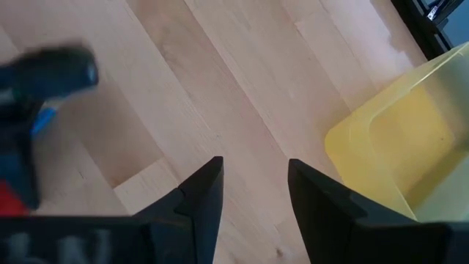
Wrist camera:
The gap from the gripper tips to the yellow bin at (398,144) is around 23.4 centimetres.
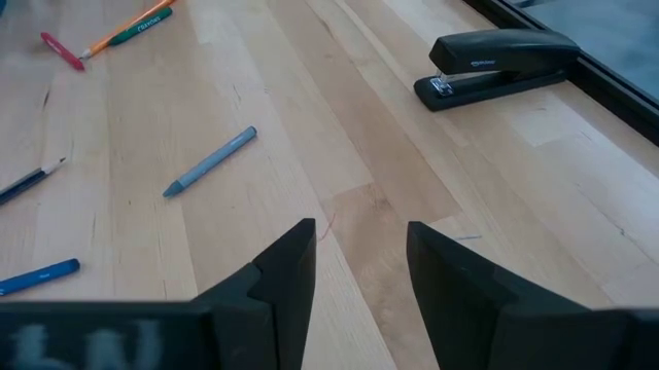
The gap from the gripper tips to the red crayon at (48,39) is around 42.0 centimetres.
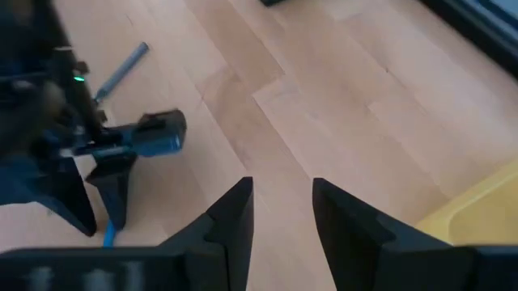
The gap from the gripper tips to the yellow bin at (475,221) is around 21.9 centimetres.
